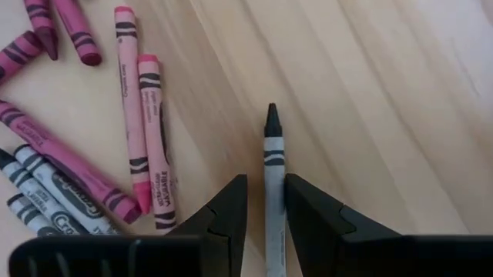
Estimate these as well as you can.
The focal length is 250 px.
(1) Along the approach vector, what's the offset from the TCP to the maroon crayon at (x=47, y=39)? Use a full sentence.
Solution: In the pointing direction, the distance still to close between the jaws and the maroon crayon at (x=47, y=39) is 1.1 inches.
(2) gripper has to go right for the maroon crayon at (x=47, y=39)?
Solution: No
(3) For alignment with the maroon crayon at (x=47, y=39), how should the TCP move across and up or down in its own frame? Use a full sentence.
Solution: To line the gripper up with the maroon crayon at (x=47, y=39) in its own frame, it should move 4.0 inches left and 2.3 inches up.
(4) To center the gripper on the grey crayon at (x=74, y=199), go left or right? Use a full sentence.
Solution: Relative to the gripper, the grey crayon at (x=74, y=199) is on the left.
